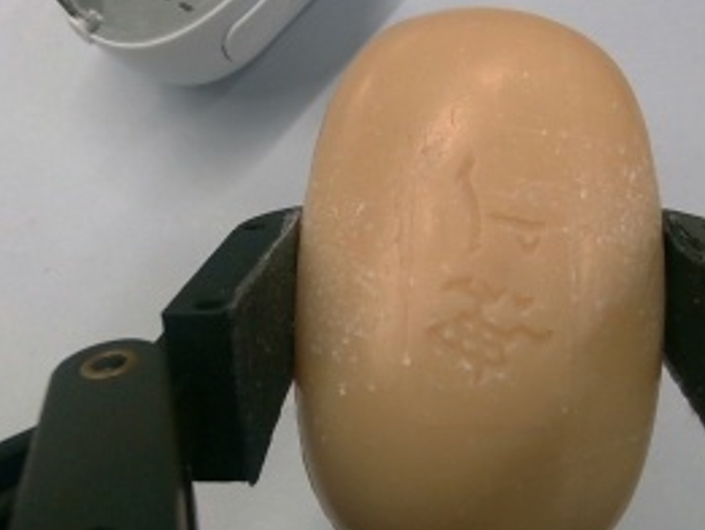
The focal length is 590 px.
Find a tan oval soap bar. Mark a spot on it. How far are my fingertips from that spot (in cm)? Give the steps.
Where the fingertips would meet: at (466, 239), depth ≈ 10.8 cm
Tan oval soap bar: at (482, 255), depth ≈ 7.7 cm
Ahead = object depth - fingertip depth = 7.7 - 10.8 = -3.1 cm
Right of the fingertips ≈ 0.1 cm
Down from the fingertips ≈ 0.3 cm
Straight-line distance = √(ahead² + right² + down²) = √((-3.1)² + 0.1² + 0.3²) = 3.1 cm
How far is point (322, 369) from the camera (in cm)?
8.2
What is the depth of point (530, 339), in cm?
7.6
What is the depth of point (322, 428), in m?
0.082
